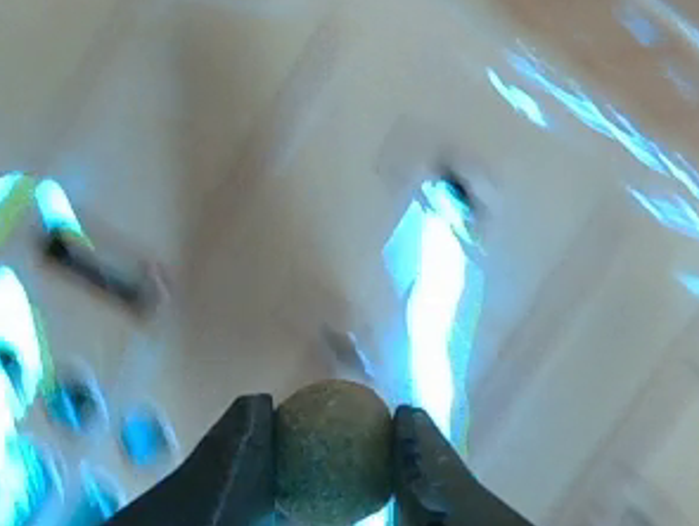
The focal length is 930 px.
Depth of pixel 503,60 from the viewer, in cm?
approximately 17.9 centimeters
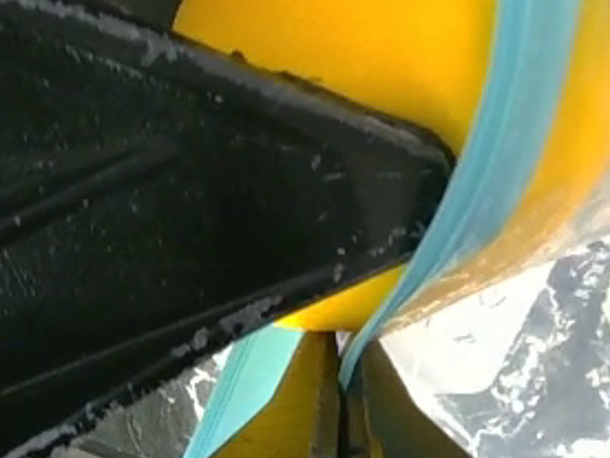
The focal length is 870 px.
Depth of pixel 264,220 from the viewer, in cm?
approximately 9.7 centimeters
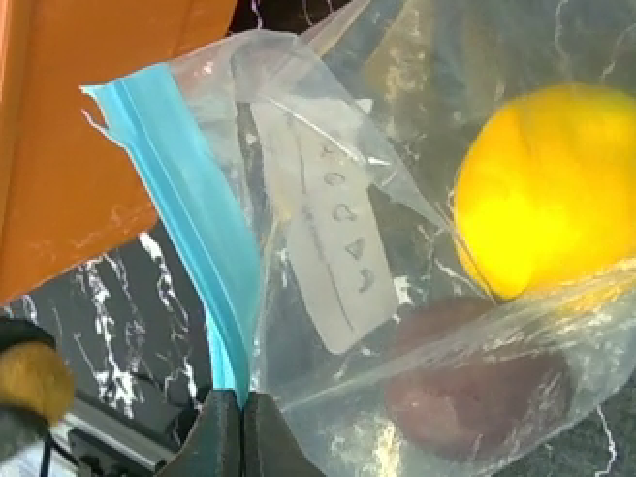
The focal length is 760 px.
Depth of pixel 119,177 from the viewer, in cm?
approximately 40.4 centimeters
